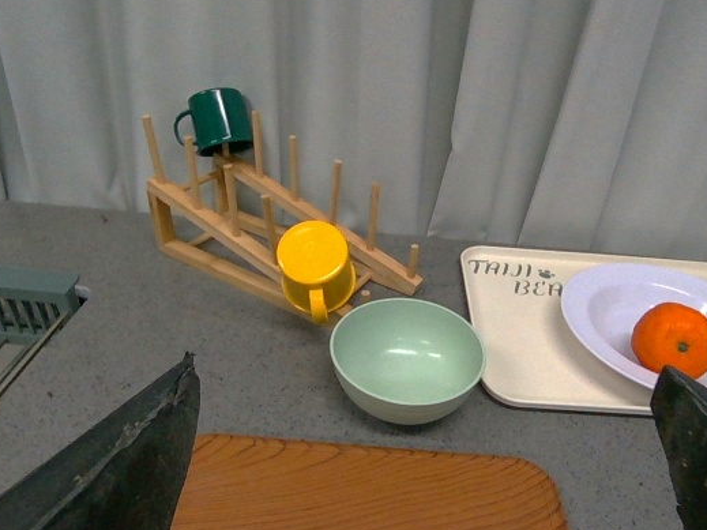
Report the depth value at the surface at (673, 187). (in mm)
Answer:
680 mm.
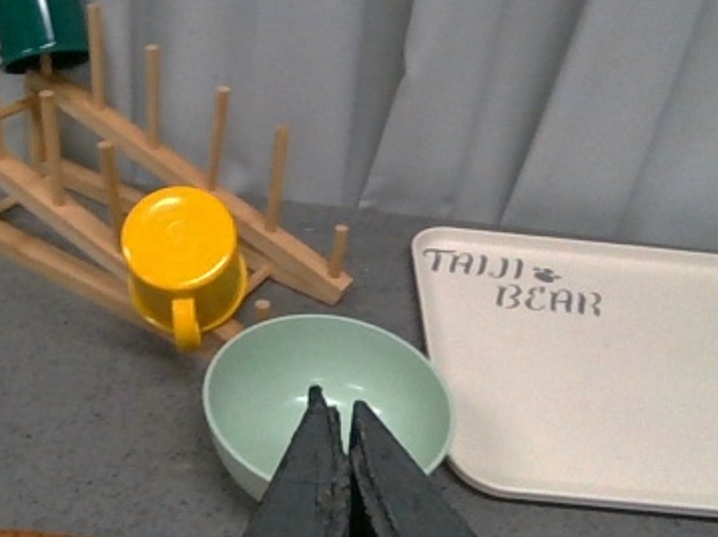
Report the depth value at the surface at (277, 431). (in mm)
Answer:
469 mm.
